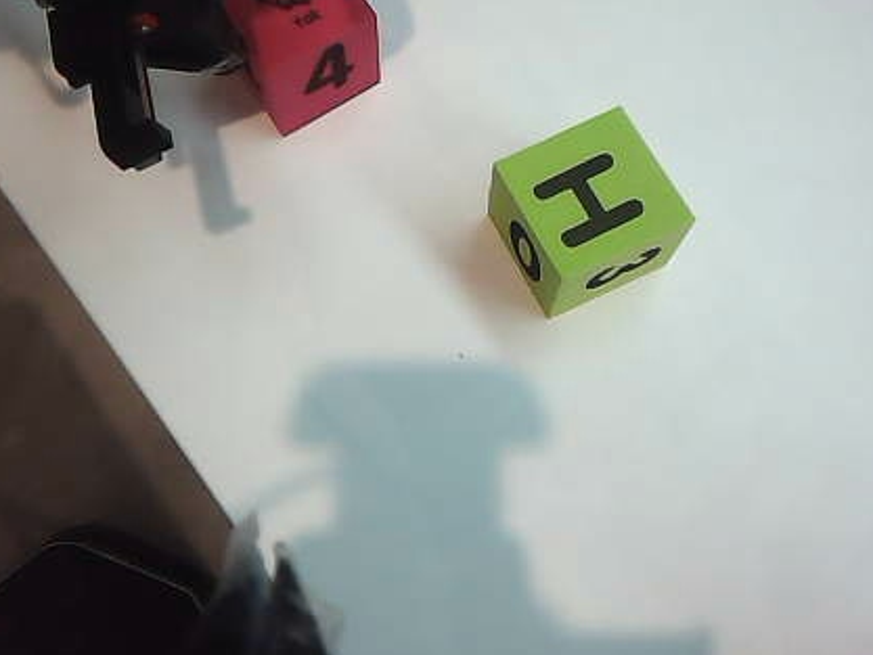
> If the red block @ [304, 19] and the green block @ [587, 212] were packed into a tray keeping their left-to-right order from the photo, which end would the green block @ [587, 212] go in, right or left?
[1] left [2] right
2
> Suppose the green block @ [587, 212] was accidentally set down in the red block @ [304, 19]'s spot. To return it, should it go left or right in this view?
[1] right [2] left
1
